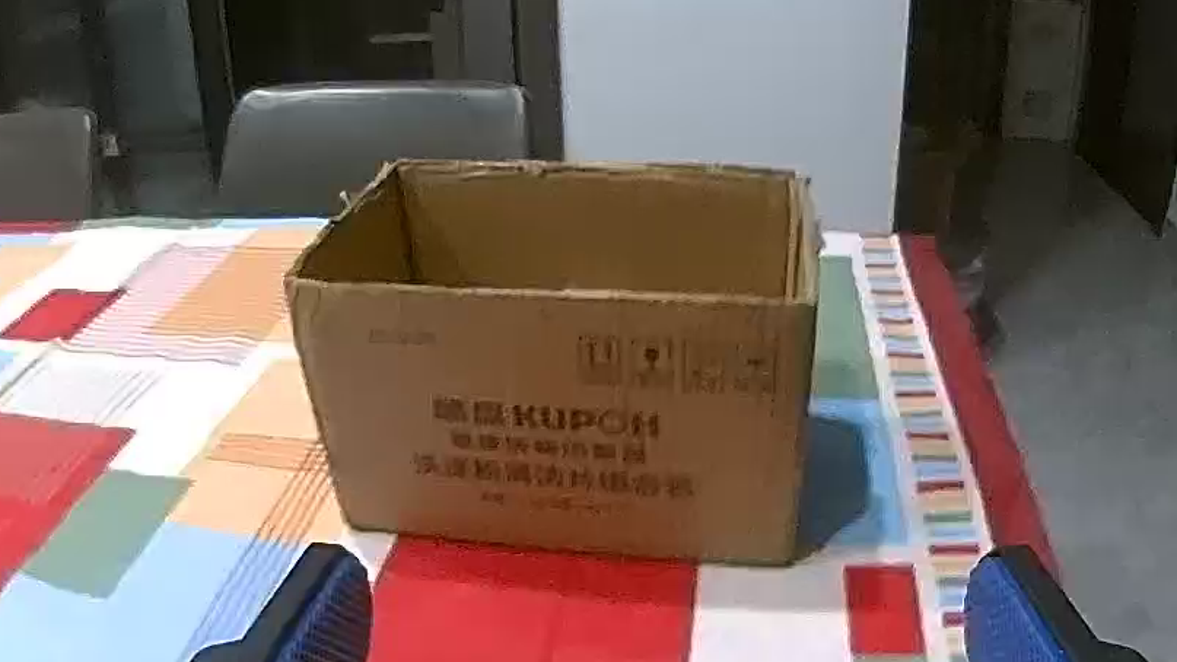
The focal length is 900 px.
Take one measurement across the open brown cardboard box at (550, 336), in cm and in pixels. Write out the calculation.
True size: about 20.8 cm
Opposite edges: (542, 549), (557, 163)
Size in the image = sqrt((557 - 542)^2 + (549 - 163)^2) = 386 px
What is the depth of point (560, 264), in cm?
51.7
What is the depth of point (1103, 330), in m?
2.110
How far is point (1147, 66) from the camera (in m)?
2.778
